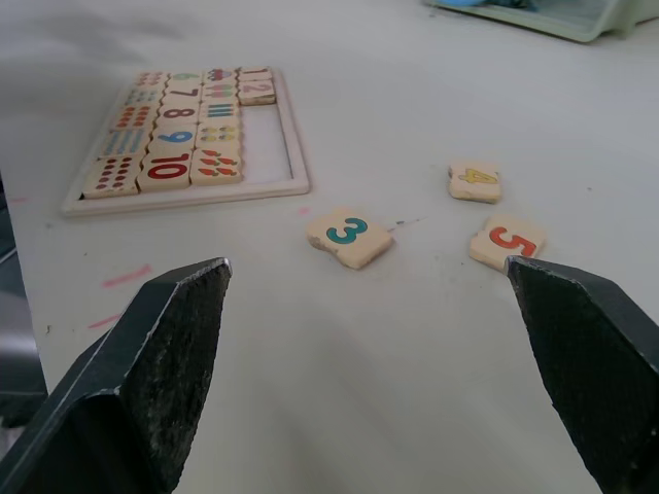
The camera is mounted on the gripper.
Along the viewing direction, how far away is pixel (182, 276)? Answer in centimeters.
=> 7.9 cm
Along the viewing direction, how far away is pixel (145, 348)? Answer in centimeters.
=> 6.0 cm
Along the viewing direction, how far away is pixel (91, 265)? Answer in centimeters.
=> 18.0 cm
Along the viewing direction, how far away is pixel (498, 241)? Answer in centimeters.
=> 19.3 cm
